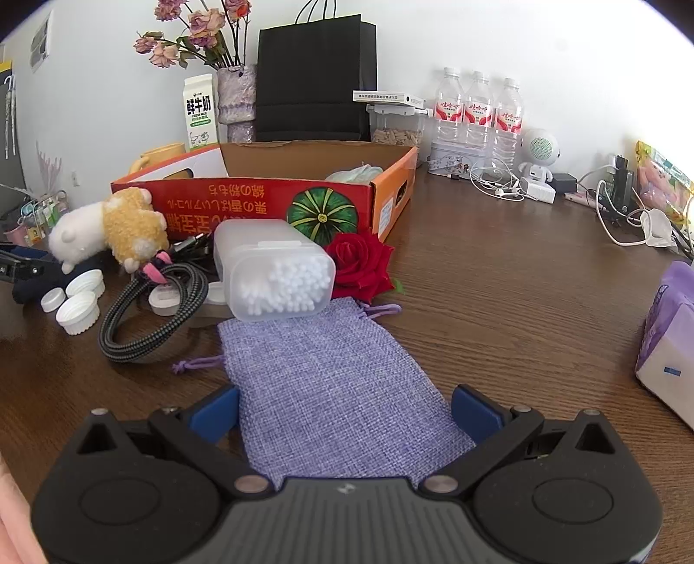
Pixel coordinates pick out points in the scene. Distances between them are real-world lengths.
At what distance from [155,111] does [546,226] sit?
1.17m

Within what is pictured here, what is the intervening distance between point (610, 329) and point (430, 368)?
0.576ft

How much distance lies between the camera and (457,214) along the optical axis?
1.246ft

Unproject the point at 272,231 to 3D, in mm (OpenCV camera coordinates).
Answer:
(-51, -55, 210)

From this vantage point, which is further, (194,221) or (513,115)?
(513,115)

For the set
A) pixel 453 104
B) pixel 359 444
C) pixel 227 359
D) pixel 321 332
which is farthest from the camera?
pixel 453 104

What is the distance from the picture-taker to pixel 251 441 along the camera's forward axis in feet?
0.40

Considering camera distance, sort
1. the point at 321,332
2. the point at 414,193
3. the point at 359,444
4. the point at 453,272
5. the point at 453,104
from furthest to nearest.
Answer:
the point at 453,104
the point at 414,193
the point at 453,272
the point at 321,332
the point at 359,444

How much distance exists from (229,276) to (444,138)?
581mm

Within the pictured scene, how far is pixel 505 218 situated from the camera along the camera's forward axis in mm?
382

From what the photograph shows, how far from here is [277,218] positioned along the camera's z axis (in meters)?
0.25

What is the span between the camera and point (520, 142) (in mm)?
528

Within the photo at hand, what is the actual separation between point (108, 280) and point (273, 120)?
54.5 cm

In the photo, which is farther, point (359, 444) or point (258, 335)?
point (258, 335)

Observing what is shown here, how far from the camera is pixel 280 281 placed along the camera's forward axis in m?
0.18

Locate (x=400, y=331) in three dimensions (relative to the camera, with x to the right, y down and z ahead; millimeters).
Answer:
(33, 12, 202)

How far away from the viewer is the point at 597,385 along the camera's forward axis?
0.524 feet

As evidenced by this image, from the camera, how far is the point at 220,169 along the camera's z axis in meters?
0.47

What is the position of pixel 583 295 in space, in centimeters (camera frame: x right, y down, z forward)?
(22.0, -1.7, 24.3)

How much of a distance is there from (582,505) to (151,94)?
4.186 ft

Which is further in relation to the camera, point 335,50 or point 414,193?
point 335,50

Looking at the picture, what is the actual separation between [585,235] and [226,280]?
47.0cm

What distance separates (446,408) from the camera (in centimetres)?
14.8
